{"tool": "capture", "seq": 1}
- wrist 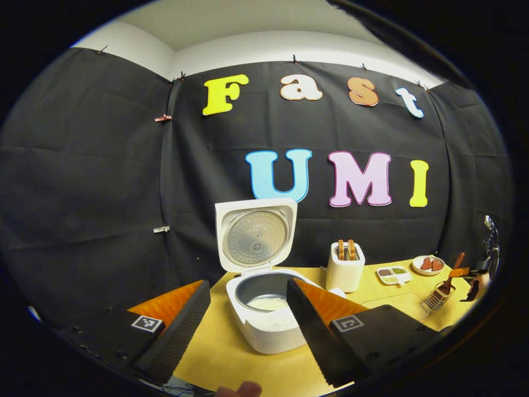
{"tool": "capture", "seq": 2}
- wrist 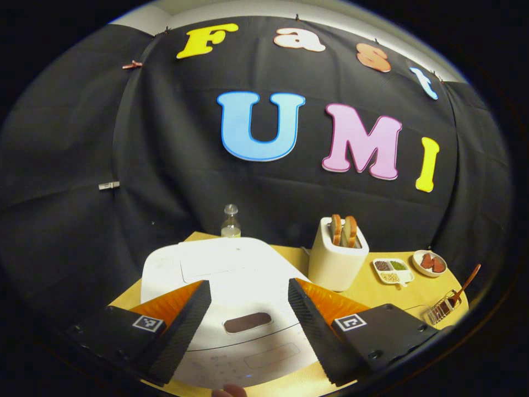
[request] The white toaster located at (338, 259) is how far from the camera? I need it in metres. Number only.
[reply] 0.365
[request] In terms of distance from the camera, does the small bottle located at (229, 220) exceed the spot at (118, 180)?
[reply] Nope.
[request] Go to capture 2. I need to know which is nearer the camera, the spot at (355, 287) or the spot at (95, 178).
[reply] spot at (355, 287)
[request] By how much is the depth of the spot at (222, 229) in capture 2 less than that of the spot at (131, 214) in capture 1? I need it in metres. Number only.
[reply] 0.156
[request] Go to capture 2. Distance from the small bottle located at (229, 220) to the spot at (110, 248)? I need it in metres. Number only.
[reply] 0.661
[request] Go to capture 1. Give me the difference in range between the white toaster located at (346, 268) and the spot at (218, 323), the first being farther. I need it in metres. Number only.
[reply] 0.133
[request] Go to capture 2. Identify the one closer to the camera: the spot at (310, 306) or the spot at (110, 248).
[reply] spot at (310, 306)
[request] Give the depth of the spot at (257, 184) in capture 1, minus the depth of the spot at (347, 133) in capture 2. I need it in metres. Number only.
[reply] 0.296
